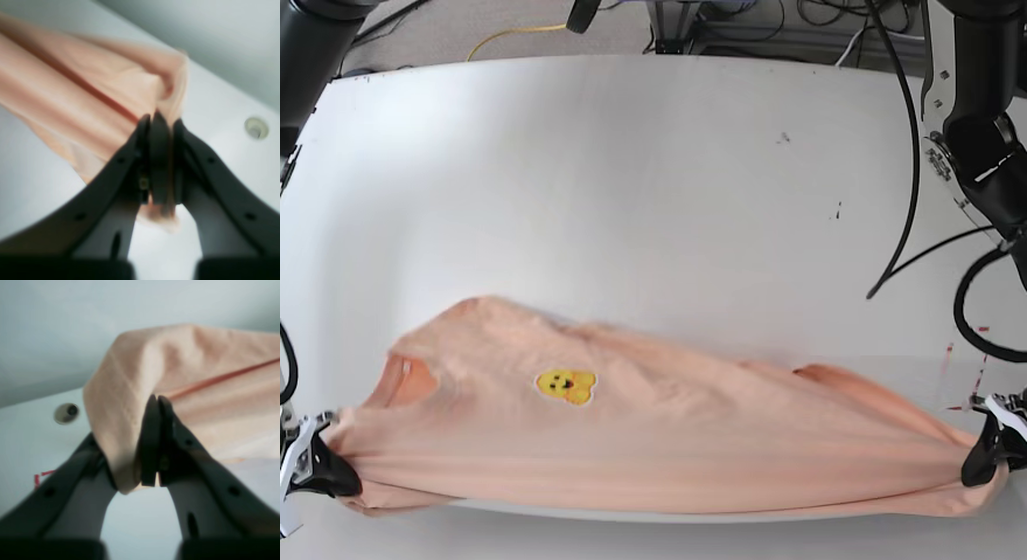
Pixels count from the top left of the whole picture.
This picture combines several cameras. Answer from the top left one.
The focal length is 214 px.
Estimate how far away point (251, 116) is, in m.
0.568
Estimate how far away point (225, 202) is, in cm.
6.2
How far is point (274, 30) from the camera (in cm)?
41.9
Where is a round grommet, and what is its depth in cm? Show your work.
Pixel: (256, 128)
Edges: (247, 118), (265, 137)
Size in pixels = √((265 − 247)² + (137 − 118)²) = 26 px
Real size ≈ 6.6 cm
Distance from the camera = focal length × real size ÷ size in pixels = 214 × 6.6 ÷ 26 = 54.3 cm
